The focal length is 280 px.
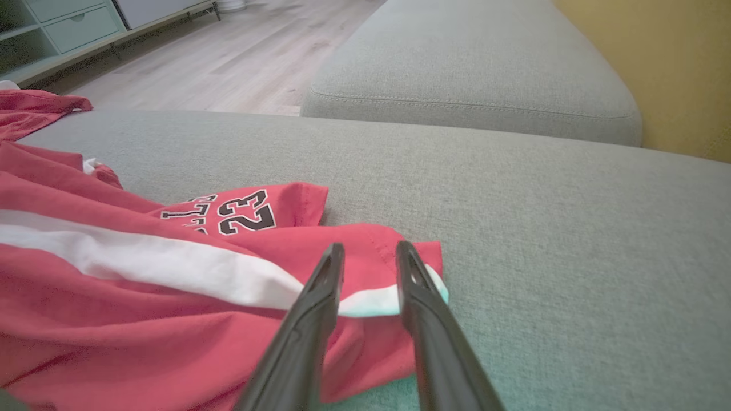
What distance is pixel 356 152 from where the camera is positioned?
25.9 centimetres

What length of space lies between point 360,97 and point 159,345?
436 millimetres

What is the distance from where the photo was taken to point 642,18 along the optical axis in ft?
1.535

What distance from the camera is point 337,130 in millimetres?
305

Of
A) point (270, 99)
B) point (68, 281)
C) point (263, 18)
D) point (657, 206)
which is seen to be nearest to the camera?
point (68, 281)

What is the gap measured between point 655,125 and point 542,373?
1.696 ft

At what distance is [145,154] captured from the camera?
276 millimetres

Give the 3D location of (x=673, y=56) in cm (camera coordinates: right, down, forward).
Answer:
(46.2, -26.0, 39.0)

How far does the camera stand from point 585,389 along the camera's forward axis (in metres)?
0.123

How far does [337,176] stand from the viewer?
0.230m

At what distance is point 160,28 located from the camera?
2264 mm

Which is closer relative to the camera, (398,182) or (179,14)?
(398,182)

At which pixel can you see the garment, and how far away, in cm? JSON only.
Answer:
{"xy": [143, 297], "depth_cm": 12.0}

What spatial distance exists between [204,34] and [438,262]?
283.0 centimetres

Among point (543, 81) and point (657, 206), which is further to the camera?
point (543, 81)

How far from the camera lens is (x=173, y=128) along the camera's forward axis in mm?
326

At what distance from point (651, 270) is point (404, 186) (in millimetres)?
163

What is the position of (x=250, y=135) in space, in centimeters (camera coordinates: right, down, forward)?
(-12.2, -9.9, 29.8)
